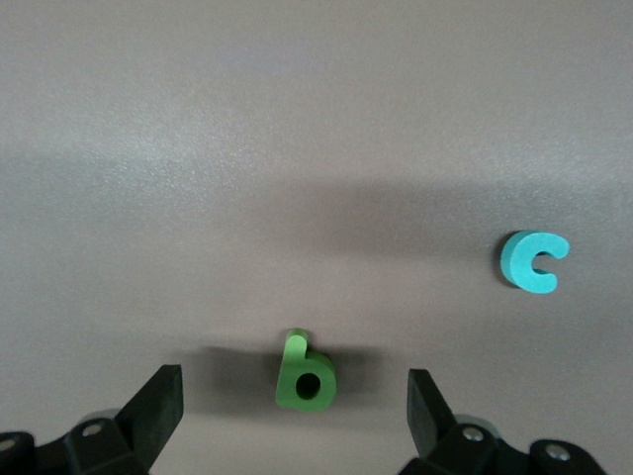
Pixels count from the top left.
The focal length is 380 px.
What is the distance between the spot at (605, 150) and the spot at (425, 179), measured point to point in meters?
=> The direct distance between the spot at (605, 150) and the spot at (425, 179) works out to 0.074 m.
Where along the depth axis is the spot at (539, 155), counting from the camera in meters?
=> The range from the camera to the spot at (539, 155) is 0.154 m.
Taking 0.07 m as the threshold, is the spot at (316, 301) beyond it from the camera?
=> yes
What's the range from the camera to the spot at (425, 179) in meters?
=> Seen from the camera, the spot at (425, 179) lies at a depth of 0.156 m.
the spot at (605, 150) further than 0.3 m from cam
=> no
